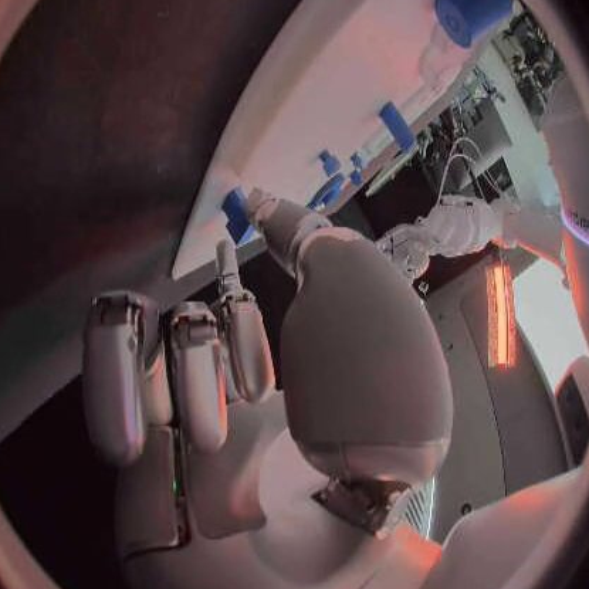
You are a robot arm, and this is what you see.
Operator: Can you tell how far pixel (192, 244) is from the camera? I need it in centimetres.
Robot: Approximately 12.3 cm.
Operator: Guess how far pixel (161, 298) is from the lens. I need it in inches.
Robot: It's roughly 6.9 in from the lens.
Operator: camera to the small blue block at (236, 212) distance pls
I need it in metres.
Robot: Looks like 0.106 m.
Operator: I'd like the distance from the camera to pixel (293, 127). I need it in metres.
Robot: 0.077 m, roughly.
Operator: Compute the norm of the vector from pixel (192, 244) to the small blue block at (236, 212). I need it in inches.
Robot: Close to 1.7 in.
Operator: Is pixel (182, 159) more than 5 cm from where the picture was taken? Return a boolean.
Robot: True
